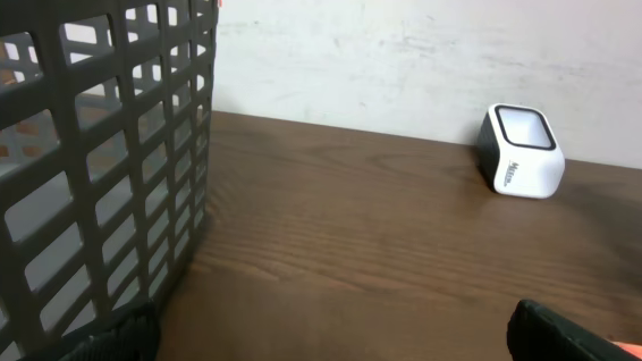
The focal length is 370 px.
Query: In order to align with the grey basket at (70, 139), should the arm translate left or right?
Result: Left.
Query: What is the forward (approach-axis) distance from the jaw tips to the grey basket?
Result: 5.1 centimeters.
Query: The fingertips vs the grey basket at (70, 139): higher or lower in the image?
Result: Lower.
